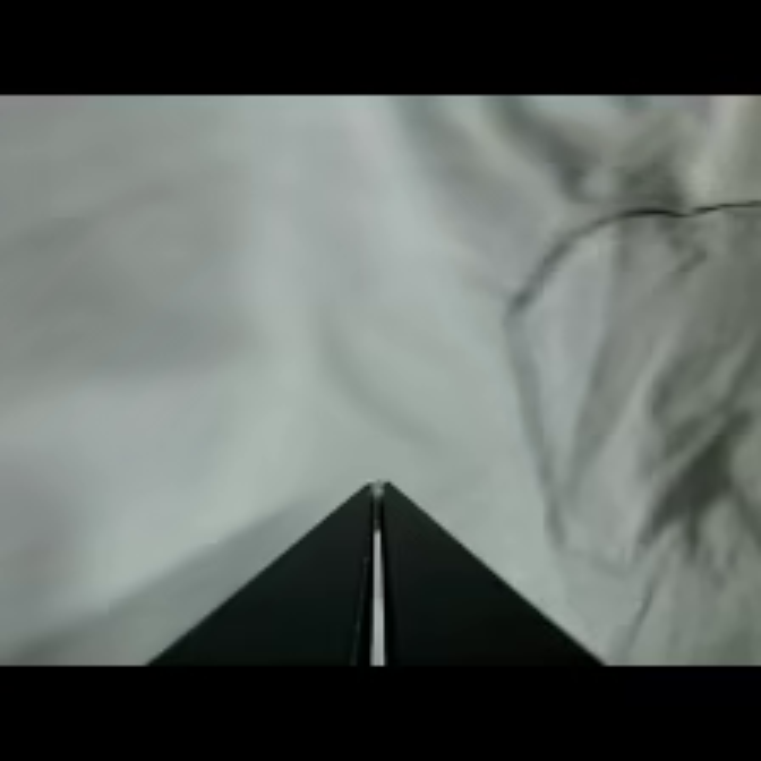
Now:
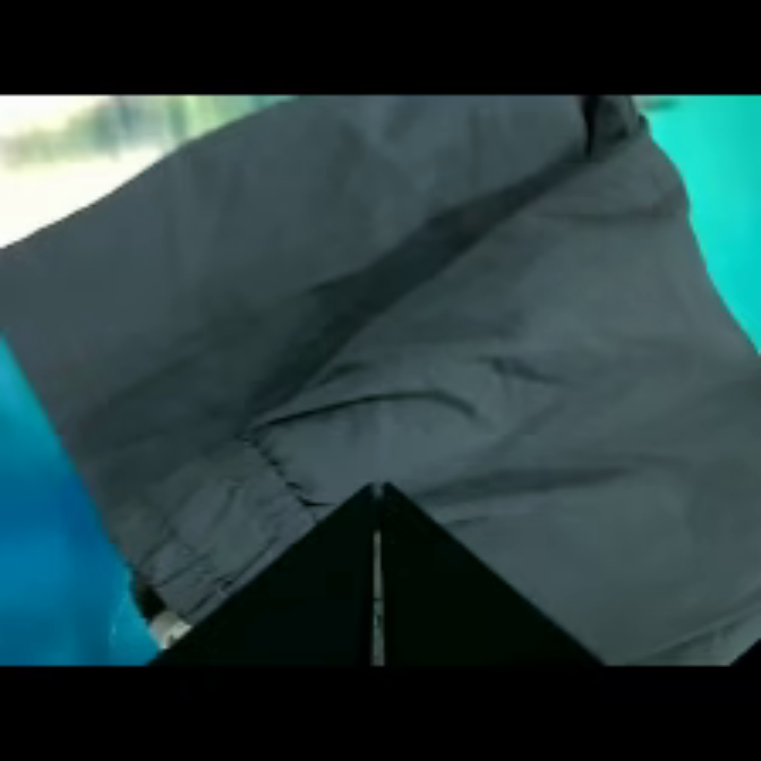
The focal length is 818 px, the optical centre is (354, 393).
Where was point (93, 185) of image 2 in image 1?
out of view
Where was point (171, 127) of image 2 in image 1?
out of view
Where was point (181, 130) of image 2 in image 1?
out of view
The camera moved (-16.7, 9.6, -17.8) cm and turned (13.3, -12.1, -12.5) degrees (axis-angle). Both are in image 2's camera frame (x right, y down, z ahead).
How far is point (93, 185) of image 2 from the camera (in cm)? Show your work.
Same point in image 1: out of view, so can't triangulate
Estimated depth ≈ 29.7 cm
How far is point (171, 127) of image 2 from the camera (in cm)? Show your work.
Same point in image 1: out of view, so can't triangulate
Estimated depth ≈ 30.3 cm
